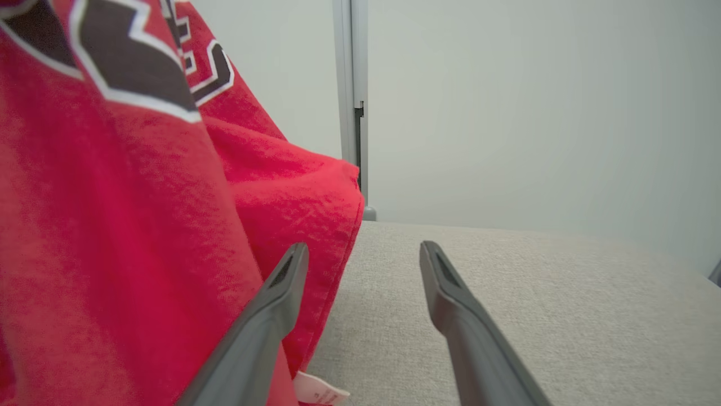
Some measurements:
[INFO] the spot at pixel (x=422, y=190) distance from viewpoint: 73 centimeters
[INFO] estimated depth of the spot at pixel (x=277, y=303): 8 centimeters
[INFO] closest between the spot at pixel (x=459, y=295) and the spot at pixel (x=583, y=164): The spot at pixel (x=459, y=295)
[INFO] viewer distance to the spot at pixel (x=387, y=325): 23 centimeters
[INFO] range to the spot at pixel (x=660, y=38): 51 centimeters
